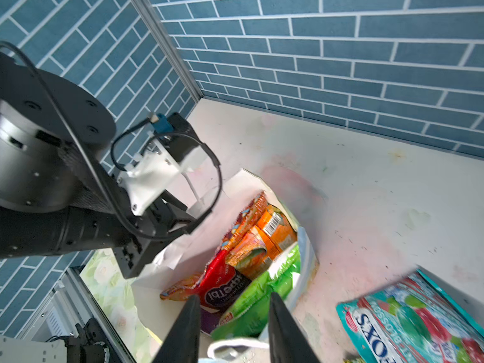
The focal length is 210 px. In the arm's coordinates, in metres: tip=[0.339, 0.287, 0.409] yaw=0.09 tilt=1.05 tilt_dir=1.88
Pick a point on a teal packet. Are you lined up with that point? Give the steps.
Teal packet: at (405, 324)
Where the gripper would land if it went straight down: (300, 316)
Error right in the picture ≈ 0.156 m
Error up in the picture ≈ -0.009 m
Picture right, in the arm's axes = (cos(yaw), sin(yaw)) = (cos(0.09), sin(0.09)) = (0.996, 0.090)
Picture up, in the arm's axes = (-sin(yaw), cos(yaw)) = (-0.090, 0.996)
Move = error right · picture right + error up · picture up = 0.156 · (0.996, 0.090) + (-0.009) · (-0.090, 0.996) = (0.156, 0.005) m
New position = tip + move = (0.339, 0.287) + (0.156, 0.005) = (0.495, 0.292) m
Length of the move = √(0.156² + 0.005²) = 0.156 m
Lined up (within 0.02 m)? 0.156 ≥ 0.02, so no
